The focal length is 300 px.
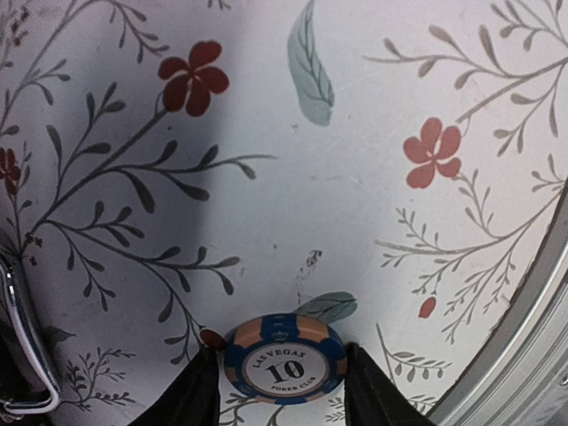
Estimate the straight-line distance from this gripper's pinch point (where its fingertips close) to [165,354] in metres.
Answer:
0.04

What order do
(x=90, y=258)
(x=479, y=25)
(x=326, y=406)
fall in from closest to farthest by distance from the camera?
1. (x=479, y=25)
2. (x=90, y=258)
3. (x=326, y=406)

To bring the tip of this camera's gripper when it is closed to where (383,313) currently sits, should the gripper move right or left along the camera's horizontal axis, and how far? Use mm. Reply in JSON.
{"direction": "right", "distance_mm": 32}

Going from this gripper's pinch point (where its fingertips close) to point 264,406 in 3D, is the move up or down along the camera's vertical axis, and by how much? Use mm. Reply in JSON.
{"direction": "down", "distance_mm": 27}

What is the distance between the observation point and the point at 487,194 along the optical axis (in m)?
0.07

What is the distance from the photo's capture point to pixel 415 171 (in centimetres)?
7.2

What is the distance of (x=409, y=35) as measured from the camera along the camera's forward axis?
0.06 meters

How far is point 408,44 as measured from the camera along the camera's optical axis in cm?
6.2

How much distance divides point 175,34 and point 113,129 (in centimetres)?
2.9

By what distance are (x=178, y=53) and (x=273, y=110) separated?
0.03 m

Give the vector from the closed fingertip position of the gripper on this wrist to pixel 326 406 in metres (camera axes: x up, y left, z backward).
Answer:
(-0.028, -0.018, -0.009)

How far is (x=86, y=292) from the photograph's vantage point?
0.09 metres

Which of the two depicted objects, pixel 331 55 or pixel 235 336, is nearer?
pixel 331 55

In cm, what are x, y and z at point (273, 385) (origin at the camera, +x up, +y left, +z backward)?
(-5.9, 0.3, -9.0)

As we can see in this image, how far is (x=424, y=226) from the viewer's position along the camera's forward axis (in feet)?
0.25

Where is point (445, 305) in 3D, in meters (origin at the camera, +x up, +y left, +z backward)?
(-0.032, -0.054, -0.086)

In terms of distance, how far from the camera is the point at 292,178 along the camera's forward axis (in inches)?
2.89

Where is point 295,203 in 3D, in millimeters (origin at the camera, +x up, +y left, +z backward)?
(1, -4, -75)

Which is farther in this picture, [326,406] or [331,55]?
[326,406]

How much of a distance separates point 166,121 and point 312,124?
0.117ft

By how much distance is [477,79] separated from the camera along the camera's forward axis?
6.4 centimetres

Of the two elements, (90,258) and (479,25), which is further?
(90,258)

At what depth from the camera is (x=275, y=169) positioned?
0.07 m

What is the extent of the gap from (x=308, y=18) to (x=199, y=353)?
0.10 m

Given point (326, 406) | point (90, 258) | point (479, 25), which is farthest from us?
point (326, 406)

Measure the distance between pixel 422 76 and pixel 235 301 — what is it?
0.262 ft
